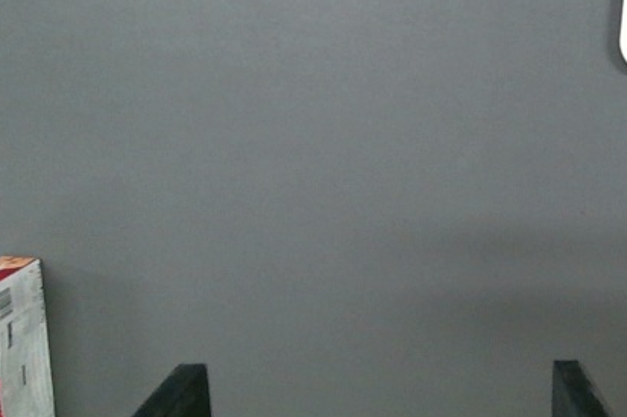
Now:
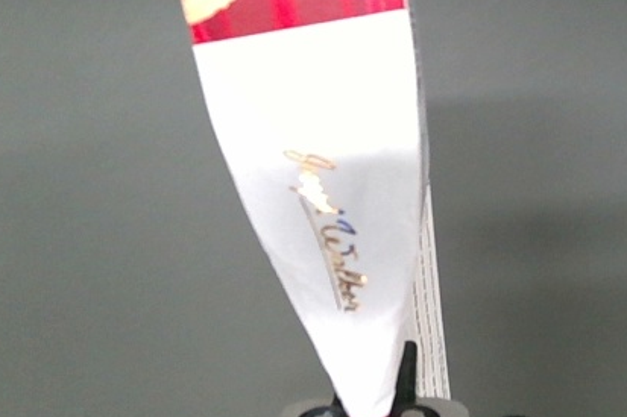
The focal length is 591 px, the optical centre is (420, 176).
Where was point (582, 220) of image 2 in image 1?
[405, 54]
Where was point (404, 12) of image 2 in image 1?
moved
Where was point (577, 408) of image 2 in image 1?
[392, 195]
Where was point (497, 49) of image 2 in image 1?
out of view
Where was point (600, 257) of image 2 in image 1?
[417, 83]
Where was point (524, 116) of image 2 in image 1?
out of view
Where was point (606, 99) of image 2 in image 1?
out of view
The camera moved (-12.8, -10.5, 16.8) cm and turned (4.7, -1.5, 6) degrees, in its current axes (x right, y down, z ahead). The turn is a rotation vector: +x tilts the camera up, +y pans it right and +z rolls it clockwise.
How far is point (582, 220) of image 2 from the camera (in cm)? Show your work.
Match in image 1: (405, 54)
Lens distortion: small
Without the rotation = (405, 54) rotated by (-4.7, 1.5, -6) degrees = (411, 105)
Shift in x = 411 - 582 = -171 px
Pixels from centre = 411 - 420 = -9 px
Depth = (focal length × move right - pixels from centre × move ahead) / shift = (591 × (-12.8) - (-9) × 16.8) / (-171) = (-7564.8 - (-151.2)) / (-171) = -7413.6 / (-171) = 43.4 cm
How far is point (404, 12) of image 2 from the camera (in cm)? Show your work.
Match in image 1: it moved, so can't triangulate
Depth by eye ≈ 10.8 cm
